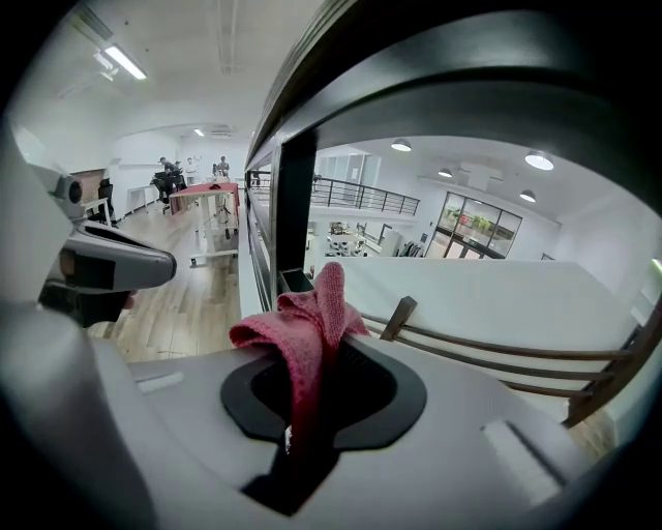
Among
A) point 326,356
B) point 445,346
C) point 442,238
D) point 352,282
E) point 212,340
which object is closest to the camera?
point 326,356

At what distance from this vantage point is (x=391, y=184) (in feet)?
15.694

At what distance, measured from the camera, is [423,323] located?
4.170 ft

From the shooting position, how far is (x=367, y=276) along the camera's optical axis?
1.881 metres

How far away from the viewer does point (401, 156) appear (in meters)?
4.238

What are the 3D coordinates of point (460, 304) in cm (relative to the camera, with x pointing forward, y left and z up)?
(98.3, -100.1, -35.5)

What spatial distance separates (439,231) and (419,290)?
543.2 cm

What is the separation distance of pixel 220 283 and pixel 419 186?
687.2cm

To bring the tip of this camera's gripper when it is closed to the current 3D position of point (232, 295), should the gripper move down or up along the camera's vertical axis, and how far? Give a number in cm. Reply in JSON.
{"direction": "down", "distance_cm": 19.9}

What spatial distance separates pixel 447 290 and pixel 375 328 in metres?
1.009

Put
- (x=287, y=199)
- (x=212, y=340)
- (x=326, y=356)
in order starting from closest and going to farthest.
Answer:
(x=326, y=356)
(x=287, y=199)
(x=212, y=340)

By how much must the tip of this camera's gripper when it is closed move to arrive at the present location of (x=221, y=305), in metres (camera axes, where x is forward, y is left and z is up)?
(0.758, 0.714, -0.250)

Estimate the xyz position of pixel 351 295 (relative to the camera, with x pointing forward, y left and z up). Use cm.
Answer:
(220.5, -27.2, -52.3)

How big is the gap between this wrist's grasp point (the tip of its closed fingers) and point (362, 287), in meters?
1.938

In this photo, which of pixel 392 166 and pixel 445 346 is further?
pixel 392 166

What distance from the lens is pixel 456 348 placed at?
0.974m

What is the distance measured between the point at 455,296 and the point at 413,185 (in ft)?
18.503

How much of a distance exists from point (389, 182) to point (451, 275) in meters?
4.646

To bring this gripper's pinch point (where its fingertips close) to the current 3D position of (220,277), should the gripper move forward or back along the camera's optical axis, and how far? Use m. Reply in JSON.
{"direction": "forward", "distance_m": 0.984}

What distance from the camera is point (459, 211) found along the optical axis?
4.563 metres

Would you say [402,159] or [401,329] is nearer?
[401,329]

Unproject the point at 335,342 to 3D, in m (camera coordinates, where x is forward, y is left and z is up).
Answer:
(0.083, -0.002, -0.048)

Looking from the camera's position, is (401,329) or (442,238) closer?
(401,329)

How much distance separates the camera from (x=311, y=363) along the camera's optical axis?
2.84 inches

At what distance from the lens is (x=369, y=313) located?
1.890 meters

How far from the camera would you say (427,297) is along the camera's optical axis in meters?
1.234

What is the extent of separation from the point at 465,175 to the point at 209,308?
6.036 meters
